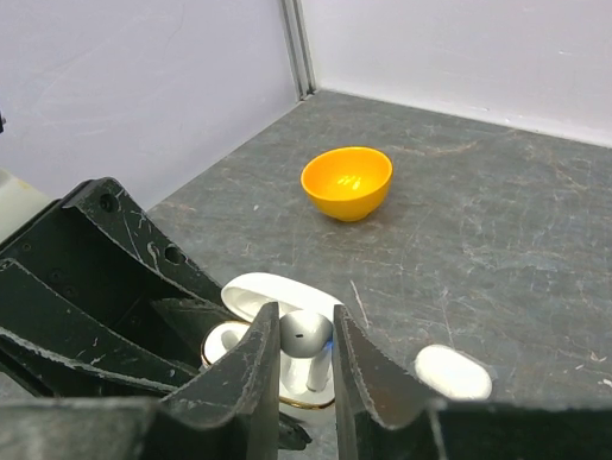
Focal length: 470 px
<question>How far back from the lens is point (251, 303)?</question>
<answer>About 6.9 inches.</answer>
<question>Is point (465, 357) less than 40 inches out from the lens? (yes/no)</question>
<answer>yes</answer>
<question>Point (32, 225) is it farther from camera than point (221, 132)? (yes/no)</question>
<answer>no</answer>
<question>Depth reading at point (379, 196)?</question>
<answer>Estimated at 21.6 inches.</answer>
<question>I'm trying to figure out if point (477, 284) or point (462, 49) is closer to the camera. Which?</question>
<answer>Point (477, 284) sits closer.</answer>
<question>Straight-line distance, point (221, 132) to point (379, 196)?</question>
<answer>16.2 inches or so.</answer>
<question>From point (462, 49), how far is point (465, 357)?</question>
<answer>19.4 inches or so.</answer>
